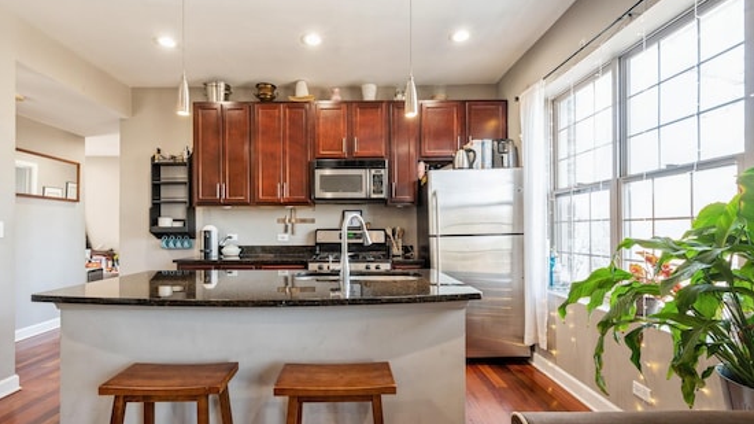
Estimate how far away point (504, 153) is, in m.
3.54
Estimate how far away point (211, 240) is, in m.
4.17
